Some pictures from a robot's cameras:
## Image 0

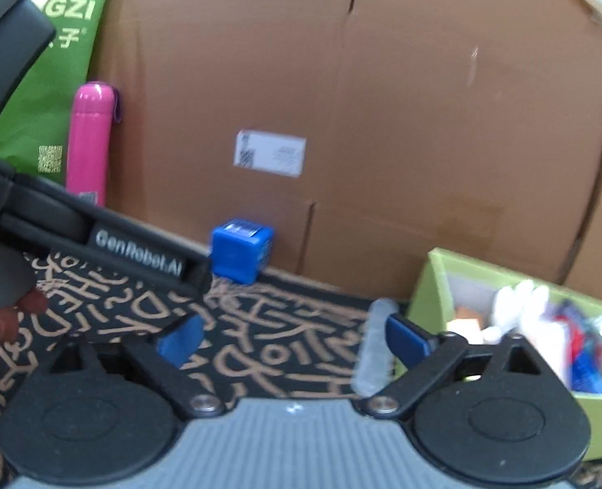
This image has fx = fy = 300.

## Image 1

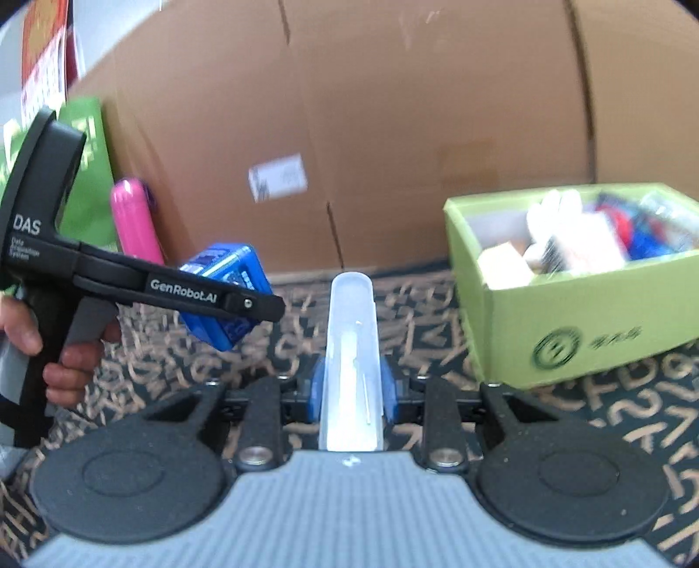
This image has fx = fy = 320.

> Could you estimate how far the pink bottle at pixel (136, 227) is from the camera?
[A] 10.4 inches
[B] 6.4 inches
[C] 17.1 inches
C
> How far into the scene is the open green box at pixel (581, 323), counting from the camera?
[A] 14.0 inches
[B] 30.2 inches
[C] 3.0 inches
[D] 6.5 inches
D
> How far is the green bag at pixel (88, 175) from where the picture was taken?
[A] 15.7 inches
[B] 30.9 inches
A
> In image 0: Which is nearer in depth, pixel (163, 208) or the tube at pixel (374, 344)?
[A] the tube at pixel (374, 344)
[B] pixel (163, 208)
A
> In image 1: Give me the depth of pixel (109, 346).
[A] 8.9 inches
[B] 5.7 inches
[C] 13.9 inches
C
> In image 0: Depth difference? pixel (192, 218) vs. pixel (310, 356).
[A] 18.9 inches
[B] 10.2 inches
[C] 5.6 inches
C
